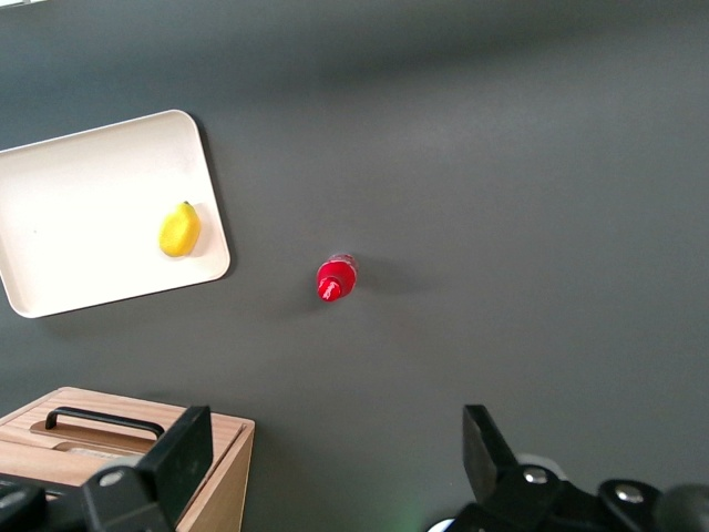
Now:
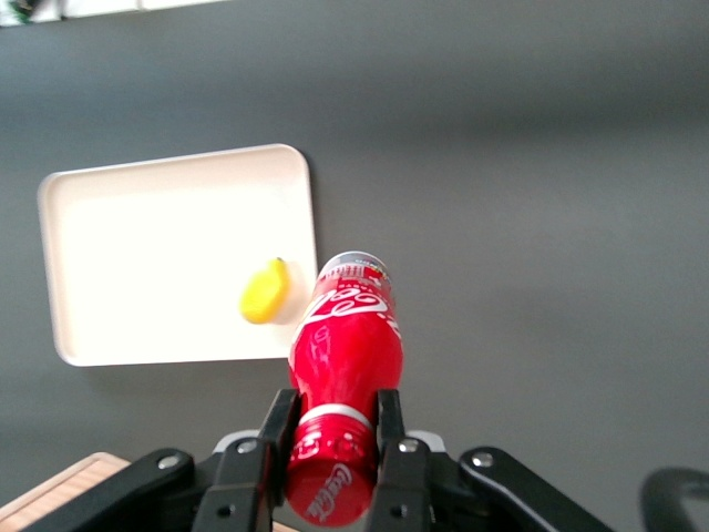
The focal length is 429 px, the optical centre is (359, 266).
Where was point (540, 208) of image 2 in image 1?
[381, 137]
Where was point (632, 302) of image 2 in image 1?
[457, 199]
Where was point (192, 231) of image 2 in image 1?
[111, 190]
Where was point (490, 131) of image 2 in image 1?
[336, 80]
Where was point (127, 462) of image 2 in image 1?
[91, 388]
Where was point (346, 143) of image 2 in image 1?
[225, 103]
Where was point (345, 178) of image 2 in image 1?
[229, 132]
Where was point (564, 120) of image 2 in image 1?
[390, 66]
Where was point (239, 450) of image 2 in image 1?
on the gripper
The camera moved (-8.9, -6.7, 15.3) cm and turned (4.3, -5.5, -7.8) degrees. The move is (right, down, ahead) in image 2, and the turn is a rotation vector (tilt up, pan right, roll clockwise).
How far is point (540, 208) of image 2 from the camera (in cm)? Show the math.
Match in image 1: (381, 137)
Lens distortion: small
Without the rotation = (381, 137) rotated by (-4.3, 5.5, 7.8) degrees = (437, 177)
Parallax in x = 437 - 540 = -103 px
Pixels from centre = 437 - 359 = 78 px
Depth = (focal length · move right - pixels from centre · move ahead) / parallax = (429 · (-8.9) - 78 · 15.3) / (-103) = (-3818.1 - 1193.4) / (-103) = -5011.5 / (-103) = 48.7 cm
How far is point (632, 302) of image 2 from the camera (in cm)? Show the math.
Match in image 1: (457, 199)
Lens distortion: small
Without the rotation = (457, 199) rotated by (-4.3, 5.5, 7.8) degrees = (507, 247)
Parallax in x = 507 - 632 = -125 px
Pixels from centre = 507 - 359 = 148 px
Depth = (focal length · move right - pixels from centre · move ahead) / parallax = (429 · (-8.9) - 148 · 15.3) / (-125) = (-3818.1 - 2264.4) / (-125) = -6082.5 / (-125) = 48.7 cm
